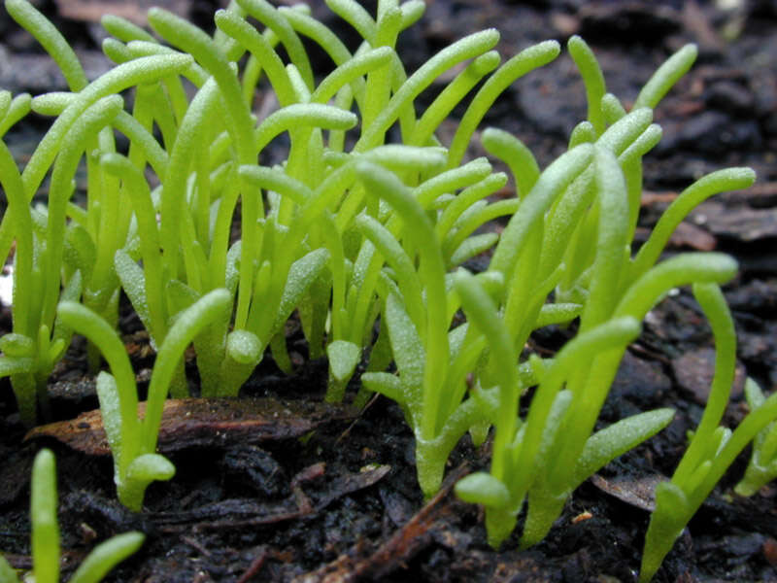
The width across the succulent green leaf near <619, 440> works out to 0.1 inches.
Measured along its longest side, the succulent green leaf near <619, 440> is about 0.4 inches.
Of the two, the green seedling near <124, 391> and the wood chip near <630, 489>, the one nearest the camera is the green seedling.
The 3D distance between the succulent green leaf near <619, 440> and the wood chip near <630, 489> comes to 0.7 inches.
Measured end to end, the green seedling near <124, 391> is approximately 0.8 inches.
